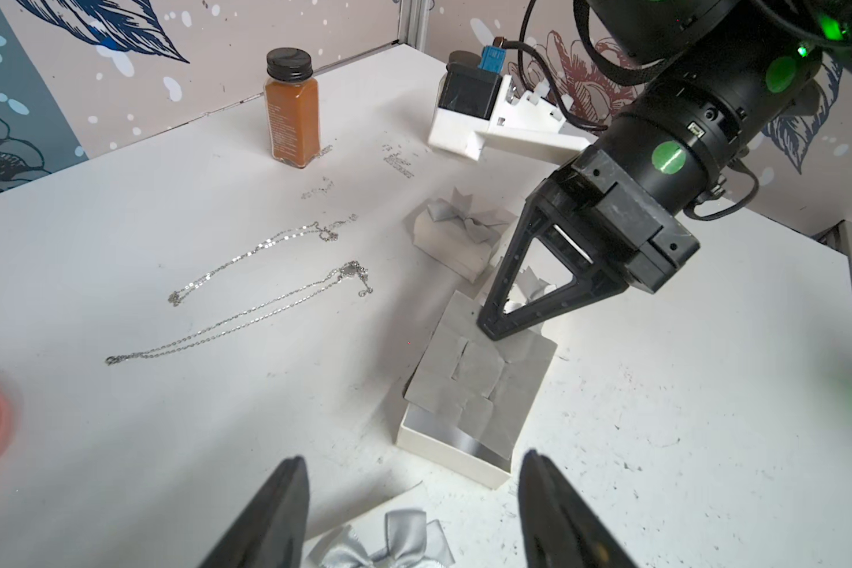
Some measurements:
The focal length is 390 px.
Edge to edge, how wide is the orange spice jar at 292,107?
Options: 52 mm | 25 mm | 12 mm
52 mm
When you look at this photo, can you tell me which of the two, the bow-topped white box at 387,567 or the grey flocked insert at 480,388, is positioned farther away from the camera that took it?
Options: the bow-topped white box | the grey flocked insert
the grey flocked insert
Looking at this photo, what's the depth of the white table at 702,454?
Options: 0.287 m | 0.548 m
0.287 m
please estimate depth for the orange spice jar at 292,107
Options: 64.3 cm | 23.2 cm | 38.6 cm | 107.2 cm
38.6 cm
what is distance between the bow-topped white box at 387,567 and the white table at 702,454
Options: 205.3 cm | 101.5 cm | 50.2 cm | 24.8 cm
24.8 cm
